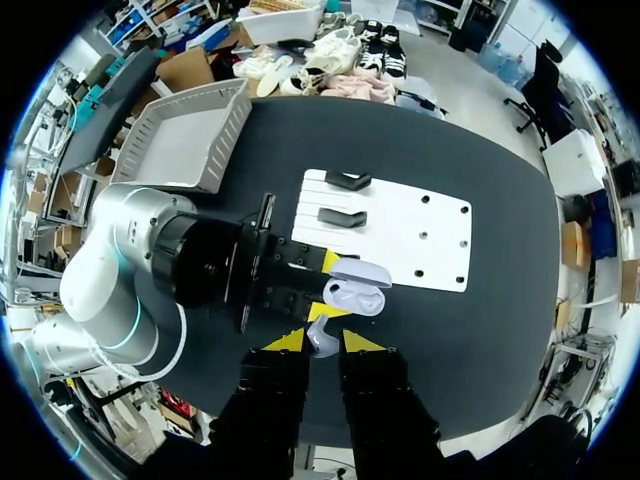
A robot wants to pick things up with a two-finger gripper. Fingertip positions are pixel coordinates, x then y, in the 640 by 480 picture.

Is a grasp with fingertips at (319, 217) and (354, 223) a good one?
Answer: No

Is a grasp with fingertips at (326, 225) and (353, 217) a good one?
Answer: No

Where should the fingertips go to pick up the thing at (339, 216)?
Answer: [[339, 234], [343, 207]]

